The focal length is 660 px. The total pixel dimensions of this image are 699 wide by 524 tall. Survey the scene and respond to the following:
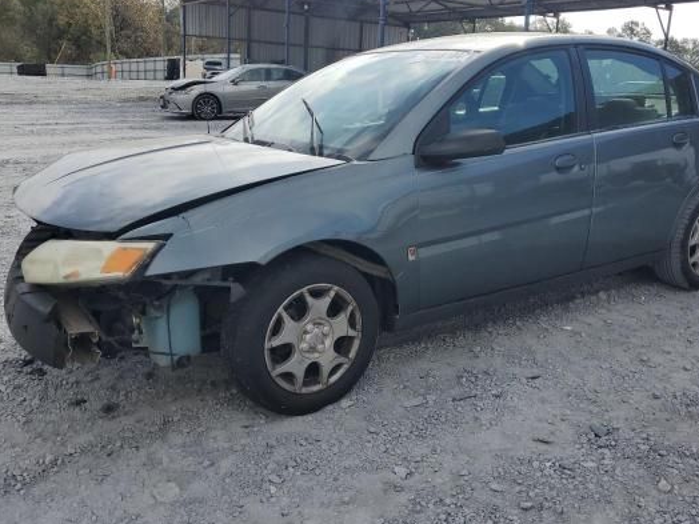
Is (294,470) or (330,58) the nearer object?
(294,470)

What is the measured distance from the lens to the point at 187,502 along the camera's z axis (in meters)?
2.33

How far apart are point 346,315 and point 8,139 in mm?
10215

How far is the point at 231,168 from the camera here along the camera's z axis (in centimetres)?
286

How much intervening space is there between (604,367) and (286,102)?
2295mm

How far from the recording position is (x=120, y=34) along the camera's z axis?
5972 centimetres

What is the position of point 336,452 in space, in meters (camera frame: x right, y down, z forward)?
(-0.05, 0.75, 2.60)

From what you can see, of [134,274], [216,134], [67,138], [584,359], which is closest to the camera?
[134,274]

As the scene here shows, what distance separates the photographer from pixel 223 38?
2790cm

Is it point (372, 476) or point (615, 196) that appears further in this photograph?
point (615, 196)

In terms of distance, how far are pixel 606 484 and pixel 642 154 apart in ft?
7.00

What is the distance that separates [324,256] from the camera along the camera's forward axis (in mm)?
2805

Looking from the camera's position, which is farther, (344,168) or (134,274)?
(344,168)

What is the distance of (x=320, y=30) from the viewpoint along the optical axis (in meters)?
28.3

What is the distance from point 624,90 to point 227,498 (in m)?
3.10

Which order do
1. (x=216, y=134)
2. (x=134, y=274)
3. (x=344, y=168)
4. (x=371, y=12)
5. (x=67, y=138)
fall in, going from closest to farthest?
1. (x=134, y=274)
2. (x=344, y=168)
3. (x=216, y=134)
4. (x=67, y=138)
5. (x=371, y=12)

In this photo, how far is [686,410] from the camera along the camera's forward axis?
289cm

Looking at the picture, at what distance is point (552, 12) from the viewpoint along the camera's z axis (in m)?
22.3

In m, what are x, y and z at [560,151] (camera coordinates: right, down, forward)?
(1.12, -0.59, 3.41)

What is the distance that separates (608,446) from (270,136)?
222 cm

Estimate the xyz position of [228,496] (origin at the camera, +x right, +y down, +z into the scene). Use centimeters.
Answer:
(-42, 82, 235)

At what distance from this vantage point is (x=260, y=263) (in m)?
2.56

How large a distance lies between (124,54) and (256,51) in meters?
36.8
